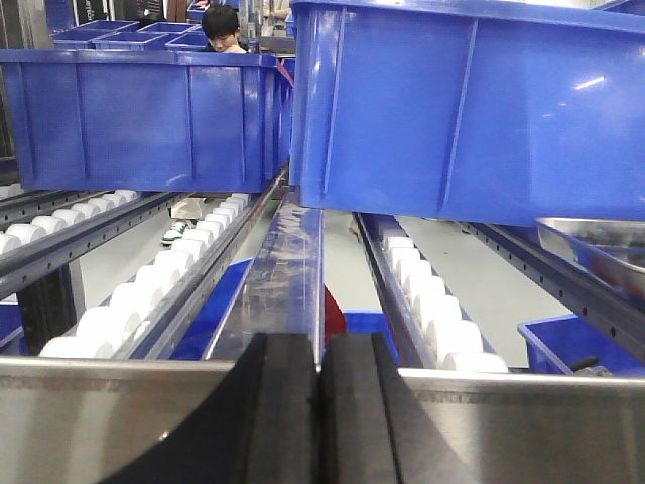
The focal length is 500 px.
The brushed steel rail at (111,419) appears at a camera distance of 15.7 cm.
The distance between the lens and the spot at (612,62) is 39.5 cm.
Relative to the camera, the spot at (219,65) is deeper than the spot at (446,383) by 44.2 cm.
The distance between the lens and the spot at (247,164) is 66.1 cm.
Between the spot at (199,234) and the spot at (118,169), the one that lies farther from the camera is the spot at (118,169).
The spot at (520,90) is at a depth of 40.4 cm.
Measured point to point, the spot at (612,62) and the spot at (118,169) are 55.3 cm apart.
Going straight from the spot at (520,90) to the brushed steel rail at (111,419) covers 37.7 cm.
